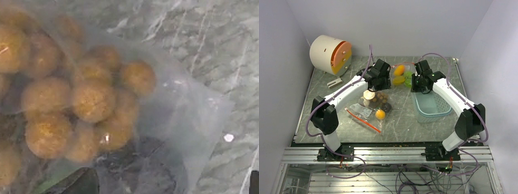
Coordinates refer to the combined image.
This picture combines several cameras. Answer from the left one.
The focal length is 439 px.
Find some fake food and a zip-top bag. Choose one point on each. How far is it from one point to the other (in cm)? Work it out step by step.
Fake food: at (62, 89), depth ≈ 20.9 cm
Zip-top bag: at (185, 107), depth ≈ 31.7 cm
Difference across the image ≈ 5.8 cm
Depth difference = 31.7 - 20.9 = 10.8 cm
Total distance = √(difference across the image² + depth difference²) = √(5.8² + 10.8²) = 12.3 cm
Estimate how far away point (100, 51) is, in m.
0.240
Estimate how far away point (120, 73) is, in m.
0.236
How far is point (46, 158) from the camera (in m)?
0.202
